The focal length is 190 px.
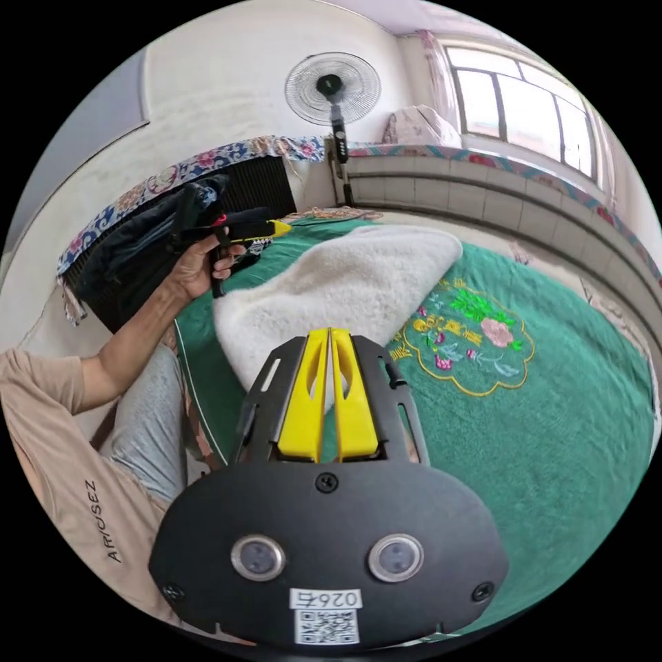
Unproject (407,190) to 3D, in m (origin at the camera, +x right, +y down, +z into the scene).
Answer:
(0.645, -1.210, 1.261)

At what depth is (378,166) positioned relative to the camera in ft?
4.06

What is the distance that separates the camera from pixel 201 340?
0.43 m

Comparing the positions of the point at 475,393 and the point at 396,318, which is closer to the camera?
the point at 475,393

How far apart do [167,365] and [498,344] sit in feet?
2.19

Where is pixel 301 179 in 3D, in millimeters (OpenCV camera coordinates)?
(-237, -1287, 1271)

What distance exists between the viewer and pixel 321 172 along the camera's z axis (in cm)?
137.2

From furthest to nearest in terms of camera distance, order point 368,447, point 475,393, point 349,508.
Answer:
point 475,393 → point 368,447 → point 349,508

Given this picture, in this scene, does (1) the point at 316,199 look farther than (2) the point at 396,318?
Yes

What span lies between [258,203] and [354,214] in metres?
0.73

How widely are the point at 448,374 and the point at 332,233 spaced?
73.8 cm

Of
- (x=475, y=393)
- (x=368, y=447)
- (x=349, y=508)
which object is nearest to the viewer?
(x=349, y=508)

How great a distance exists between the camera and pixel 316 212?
101.0 centimetres

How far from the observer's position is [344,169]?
3.822 feet

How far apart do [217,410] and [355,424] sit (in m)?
0.32

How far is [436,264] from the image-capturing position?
370 mm

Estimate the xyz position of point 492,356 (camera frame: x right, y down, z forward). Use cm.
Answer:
(25.1, 3.2, 23.5)

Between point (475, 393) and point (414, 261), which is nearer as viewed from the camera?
point (475, 393)

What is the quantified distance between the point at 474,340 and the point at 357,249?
0.946ft

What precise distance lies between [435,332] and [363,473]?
300mm

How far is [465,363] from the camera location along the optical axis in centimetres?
24.2

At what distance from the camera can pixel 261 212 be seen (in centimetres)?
65.1

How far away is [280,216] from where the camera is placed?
1.28m
